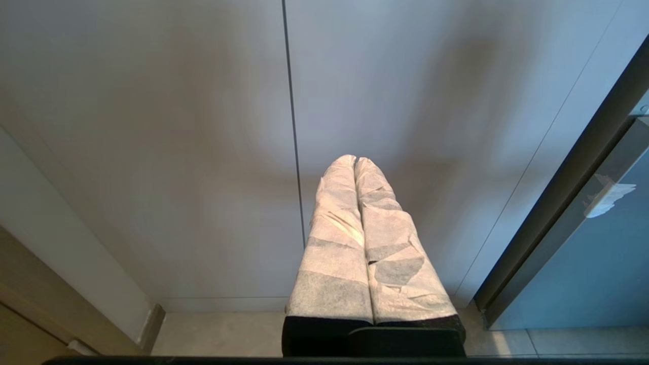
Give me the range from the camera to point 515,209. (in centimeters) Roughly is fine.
79 centimetres

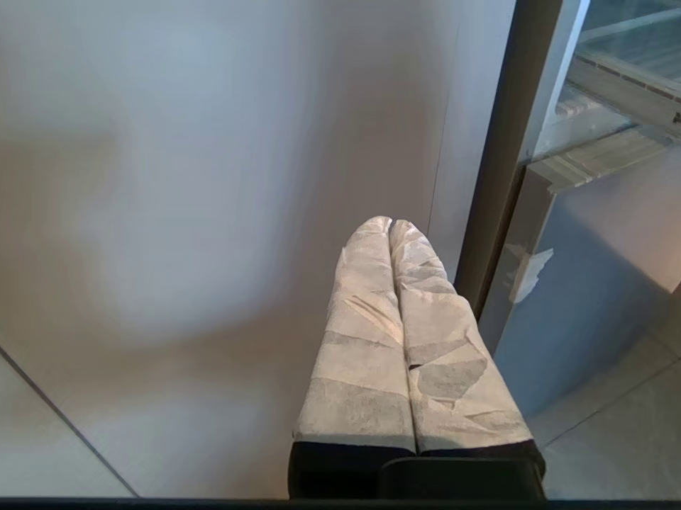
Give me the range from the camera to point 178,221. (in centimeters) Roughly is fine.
43 centimetres

